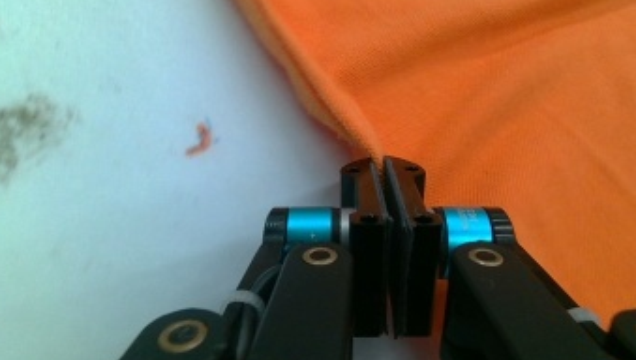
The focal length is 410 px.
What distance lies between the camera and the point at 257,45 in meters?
0.141

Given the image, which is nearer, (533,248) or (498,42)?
(533,248)

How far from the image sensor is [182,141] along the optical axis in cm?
12.3

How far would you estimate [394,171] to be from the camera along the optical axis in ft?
0.308

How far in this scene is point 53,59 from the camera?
0.133 metres

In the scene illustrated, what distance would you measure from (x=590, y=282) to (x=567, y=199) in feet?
0.086

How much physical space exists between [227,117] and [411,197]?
69 mm

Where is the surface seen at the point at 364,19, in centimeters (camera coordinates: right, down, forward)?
(1.7, -5.6, 14.2)

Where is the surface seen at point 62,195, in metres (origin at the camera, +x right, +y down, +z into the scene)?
(-0.067, 0.004, 0.111)

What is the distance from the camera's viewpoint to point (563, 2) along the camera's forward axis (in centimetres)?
16.7

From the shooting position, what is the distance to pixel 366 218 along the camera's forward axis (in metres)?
0.080

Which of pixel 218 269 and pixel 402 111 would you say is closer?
pixel 218 269

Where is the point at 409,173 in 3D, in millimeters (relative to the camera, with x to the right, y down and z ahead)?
(22, -2, 94)

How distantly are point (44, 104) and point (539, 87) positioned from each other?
16.3cm

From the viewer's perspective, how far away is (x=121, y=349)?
9.4cm

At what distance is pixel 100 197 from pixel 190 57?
56 millimetres

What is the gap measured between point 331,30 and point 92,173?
8.5cm

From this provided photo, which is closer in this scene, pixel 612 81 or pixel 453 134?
pixel 453 134

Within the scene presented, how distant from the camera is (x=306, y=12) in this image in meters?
0.143

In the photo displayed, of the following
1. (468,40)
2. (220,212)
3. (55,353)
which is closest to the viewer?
(55,353)

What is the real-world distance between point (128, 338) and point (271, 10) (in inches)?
4.08

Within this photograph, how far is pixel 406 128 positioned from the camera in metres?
0.124

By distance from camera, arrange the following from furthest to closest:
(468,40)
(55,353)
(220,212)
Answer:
1. (468,40)
2. (220,212)
3. (55,353)
